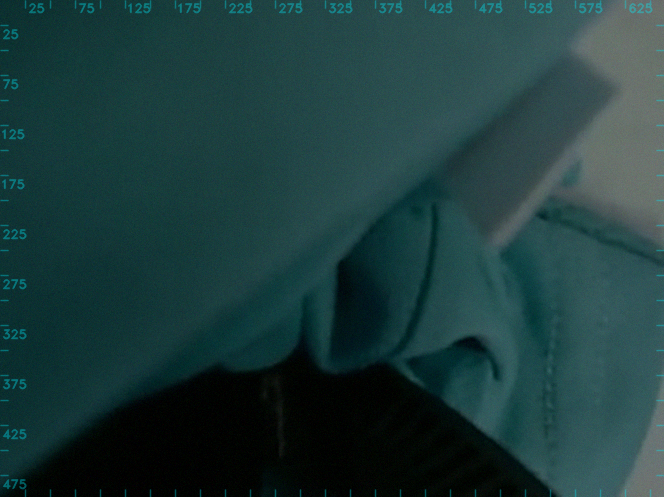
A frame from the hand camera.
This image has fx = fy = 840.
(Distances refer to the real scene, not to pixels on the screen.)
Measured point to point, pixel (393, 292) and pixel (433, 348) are 1.0 centimetres apart.
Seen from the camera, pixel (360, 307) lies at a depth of 11.0 centimetres.
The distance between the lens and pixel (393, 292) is 10.8 centimetres.
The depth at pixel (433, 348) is 11.2 centimetres.
